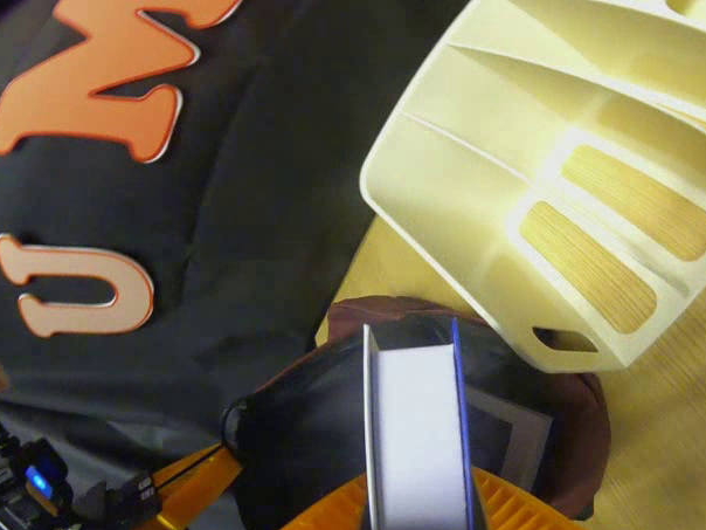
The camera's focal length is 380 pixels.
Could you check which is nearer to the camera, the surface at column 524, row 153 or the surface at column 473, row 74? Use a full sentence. Between the surface at column 524, row 153 and the surface at column 473, row 74, the lens is nearest to the surface at column 473, row 74.
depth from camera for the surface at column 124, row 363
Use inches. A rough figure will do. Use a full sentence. From the lens, the surface at column 124, row 363 is about 23 inches away.
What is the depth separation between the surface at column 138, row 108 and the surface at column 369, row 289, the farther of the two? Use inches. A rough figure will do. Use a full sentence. The front-to-back separation from the surface at column 138, row 108 back to the surface at column 369, row 289 is 11 inches.
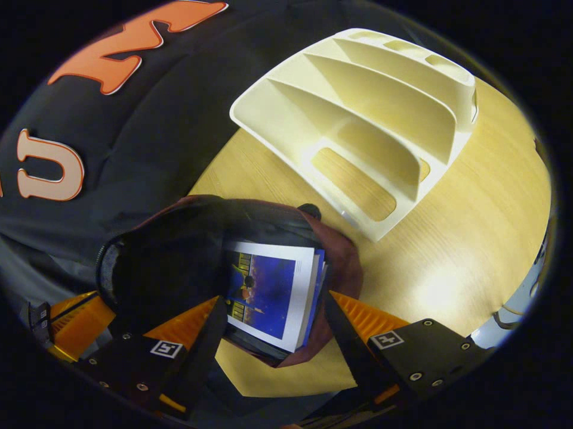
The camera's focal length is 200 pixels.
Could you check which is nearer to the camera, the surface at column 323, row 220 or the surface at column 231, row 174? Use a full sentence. Between the surface at column 323, row 220 and the surface at column 231, row 174, the lens is nearest to the surface at column 323, row 220.
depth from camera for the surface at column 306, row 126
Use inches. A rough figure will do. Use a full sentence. From the lens, the surface at column 306, row 126 is about 12 inches away.
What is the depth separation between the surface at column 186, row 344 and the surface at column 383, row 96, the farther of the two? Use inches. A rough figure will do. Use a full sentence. The front-to-back separation from the surface at column 186, row 344 back to the surface at column 383, row 96 is 8 inches.
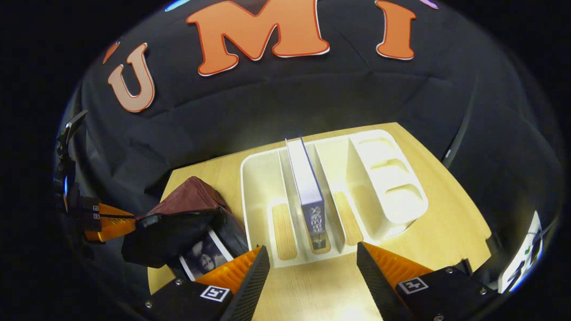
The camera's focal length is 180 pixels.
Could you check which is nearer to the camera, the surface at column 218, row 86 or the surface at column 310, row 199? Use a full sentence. Between the surface at column 218, row 86 and the surface at column 310, row 199, the lens is nearest to the surface at column 310, row 199.
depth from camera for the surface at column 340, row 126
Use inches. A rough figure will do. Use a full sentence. From the lens, the surface at column 340, row 126 is about 25 inches away.
